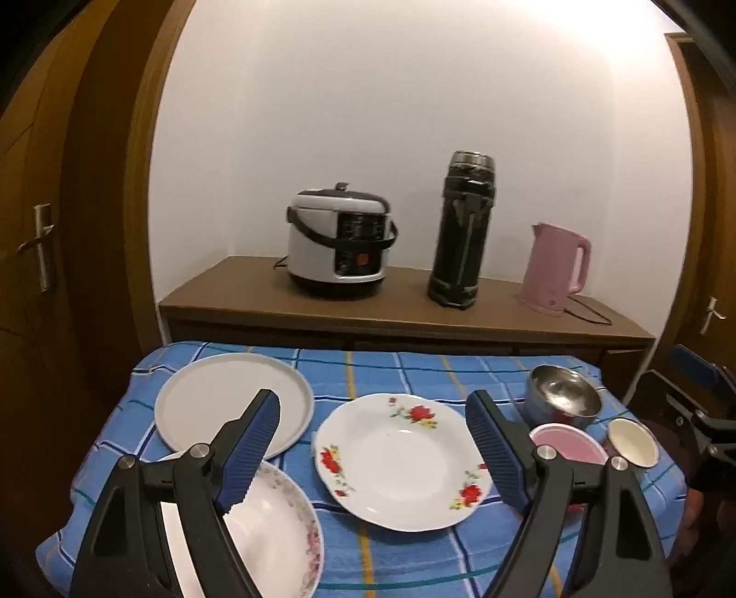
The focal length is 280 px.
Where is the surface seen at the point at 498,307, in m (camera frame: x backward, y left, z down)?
(-0.633, -0.311, -0.022)

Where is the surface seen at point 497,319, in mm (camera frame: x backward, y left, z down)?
(-549, -266, 7)

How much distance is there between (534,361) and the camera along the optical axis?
1.610ft

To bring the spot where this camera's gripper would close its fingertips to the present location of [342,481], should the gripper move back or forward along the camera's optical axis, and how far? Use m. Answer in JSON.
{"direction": "forward", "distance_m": 0.085}

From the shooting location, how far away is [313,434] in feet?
0.933

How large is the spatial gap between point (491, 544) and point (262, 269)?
71.4cm

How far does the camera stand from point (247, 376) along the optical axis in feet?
1.168

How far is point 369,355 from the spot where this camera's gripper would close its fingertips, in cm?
32.1

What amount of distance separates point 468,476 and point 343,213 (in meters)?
0.434

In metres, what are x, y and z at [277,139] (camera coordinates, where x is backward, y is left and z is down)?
(-0.668, 0.270, -0.511)

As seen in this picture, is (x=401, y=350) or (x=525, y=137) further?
(x=525, y=137)

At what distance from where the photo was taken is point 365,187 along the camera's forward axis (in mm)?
754

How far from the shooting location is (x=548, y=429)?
0.255 metres

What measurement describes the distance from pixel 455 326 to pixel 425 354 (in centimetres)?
7.9

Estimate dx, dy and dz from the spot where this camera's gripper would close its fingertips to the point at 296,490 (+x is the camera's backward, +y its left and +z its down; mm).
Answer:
(-60, 59, 105)

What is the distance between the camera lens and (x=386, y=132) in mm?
692

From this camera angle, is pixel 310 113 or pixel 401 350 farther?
pixel 310 113

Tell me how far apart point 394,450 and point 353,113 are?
825 mm

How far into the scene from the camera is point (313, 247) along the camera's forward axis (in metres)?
0.491

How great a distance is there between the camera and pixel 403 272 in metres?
0.813

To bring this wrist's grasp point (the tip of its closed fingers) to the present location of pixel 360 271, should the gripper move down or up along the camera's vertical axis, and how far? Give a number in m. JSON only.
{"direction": "up", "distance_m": 0.119}

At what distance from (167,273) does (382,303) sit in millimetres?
437

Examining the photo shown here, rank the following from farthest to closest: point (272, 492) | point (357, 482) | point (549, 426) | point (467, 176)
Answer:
point (467, 176)
point (549, 426)
point (357, 482)
point (272, 492)

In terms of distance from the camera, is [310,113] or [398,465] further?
[310,113]

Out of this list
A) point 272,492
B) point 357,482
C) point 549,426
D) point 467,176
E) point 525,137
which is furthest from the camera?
point 525,137

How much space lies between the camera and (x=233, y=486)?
0.211ft

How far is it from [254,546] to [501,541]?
0.211 meters
